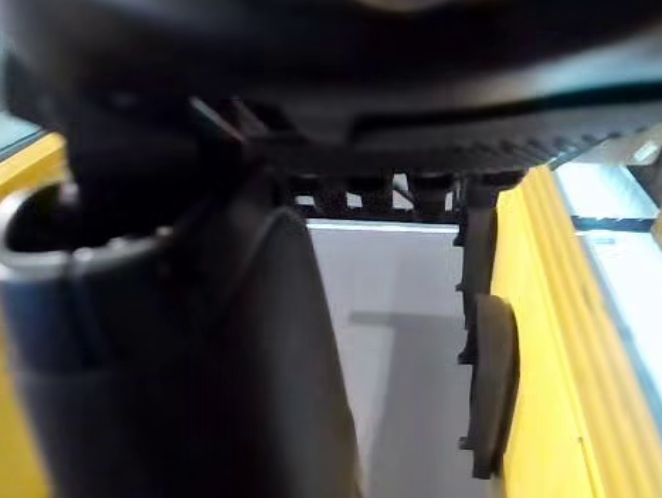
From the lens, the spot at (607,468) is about 5.3in away.
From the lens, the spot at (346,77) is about 1.9in away.
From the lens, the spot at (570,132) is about 2.1in away.
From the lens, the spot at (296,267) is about 2.5in away.
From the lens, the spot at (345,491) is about 3.5in away.
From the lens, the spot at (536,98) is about 2.0in away.
